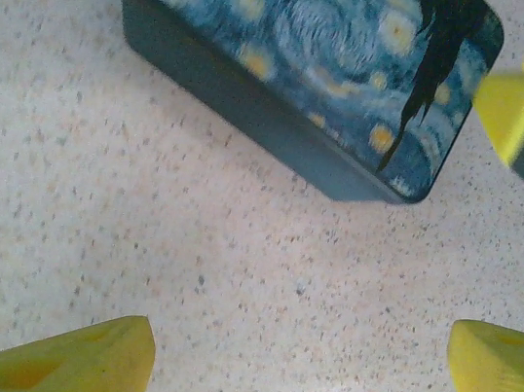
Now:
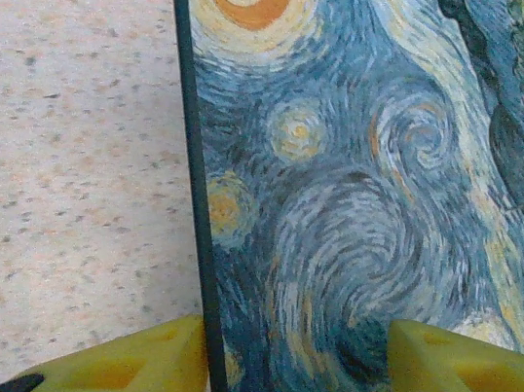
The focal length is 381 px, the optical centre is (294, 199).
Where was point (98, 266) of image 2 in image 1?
[47, 82]
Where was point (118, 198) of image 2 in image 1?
[67, 34]
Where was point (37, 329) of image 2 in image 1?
out of view
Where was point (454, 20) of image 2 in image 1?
out of view
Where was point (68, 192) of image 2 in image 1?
[24, 20]
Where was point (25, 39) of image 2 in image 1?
out of view
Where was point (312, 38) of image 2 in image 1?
out of view
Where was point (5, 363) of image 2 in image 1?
out of view
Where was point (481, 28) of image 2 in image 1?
out of view
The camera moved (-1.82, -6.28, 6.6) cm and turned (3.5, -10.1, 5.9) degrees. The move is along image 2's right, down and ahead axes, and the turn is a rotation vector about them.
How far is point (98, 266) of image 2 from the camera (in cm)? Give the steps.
Same point in image 1: (47, 82)
Lens distortion: small
Without the rotation = (47, 82) rotated by (-3.5, 10.1, -5.9) degrees = (128, 136)
Shift in y = 136 - 266 = -130 px
Pixels from centre = 136 - 199 = -63 px
Depth = (focal length * move down - pixels from centre * move ahead) / shift = (381 * (-6.28) - (-63) * 6.6) / (-130) = (-2392.68 - (-415.8)) / (-130) = -1976.88 / (-130) = 15.2 cm
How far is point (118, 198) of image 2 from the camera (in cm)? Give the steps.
Same point in image 1: (67, 34)
Lens distortion: small
Without the rotation = (67, 34) rotated by (-3.5, 10.1, -5.9) degrees = (141, 92)
Shift in y = 92 - 198 = -106 px
Pixels from centre = 92 - 199 = -107 px
Depth = (focal length * move down - pixels from centre * move ahead) / shift = (381 * (-6.28) - (-107) * 6.6) / (-106) = (-2392.68 - (-706.2)) / (-106) = -1686.48 / (-106) = 15.9 cm
